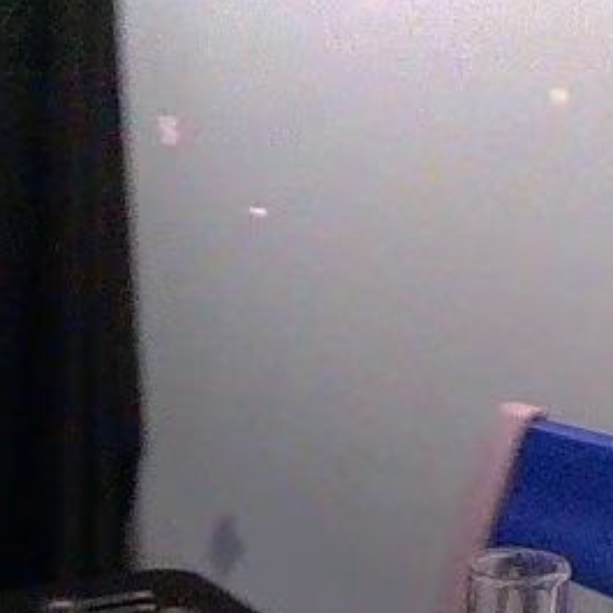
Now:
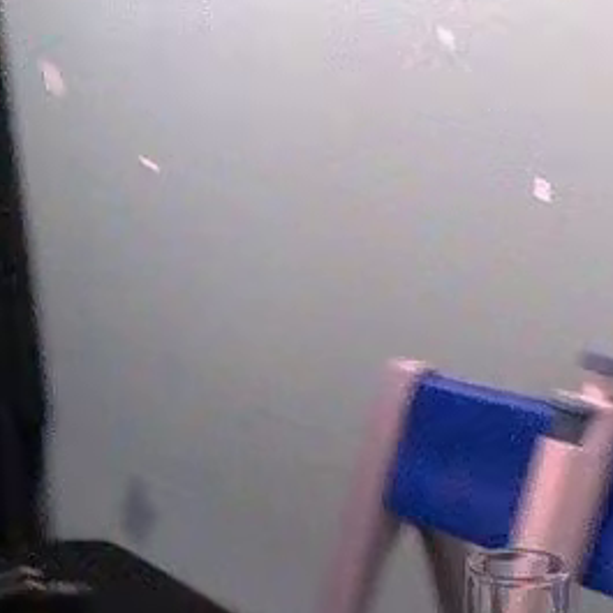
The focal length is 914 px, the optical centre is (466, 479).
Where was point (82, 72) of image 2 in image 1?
[196, 125]
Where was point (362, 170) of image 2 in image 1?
[468, 221]
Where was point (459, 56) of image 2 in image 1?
[572, 117]
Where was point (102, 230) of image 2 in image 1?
[208, 272]
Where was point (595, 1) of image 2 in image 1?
out of view
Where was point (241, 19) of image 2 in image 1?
[355, 78]
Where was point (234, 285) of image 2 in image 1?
[336, 328]
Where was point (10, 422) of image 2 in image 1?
[108, 453]
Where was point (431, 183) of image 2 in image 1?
[537, 236]
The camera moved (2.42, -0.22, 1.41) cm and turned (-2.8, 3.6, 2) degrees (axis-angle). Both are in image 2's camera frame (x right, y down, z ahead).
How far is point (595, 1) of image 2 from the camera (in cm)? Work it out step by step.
Same point in image 1: out of view, so can't triangulate
Depth by eye ~ 45.2 cm
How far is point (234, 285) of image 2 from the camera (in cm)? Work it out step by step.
Same point in image 1: (336, 328)
Lens distortion: small
Corrected for the turn = (336, 328) rotated by (2.8, -3.6, -2) degrees = (269, 285)
Parallax in x = 269 - 234 = 35 px
Pixels from centre = 269 - 466 = -197 px
Depth = (focal length * move right - pixels from centre * move ahead) / parallax = (914 * 2.42 - (-197) * 1.41) / 35 = (2211.88 - (-277.77)) / 35 = 2489.65 / 35 = 71.1 cm
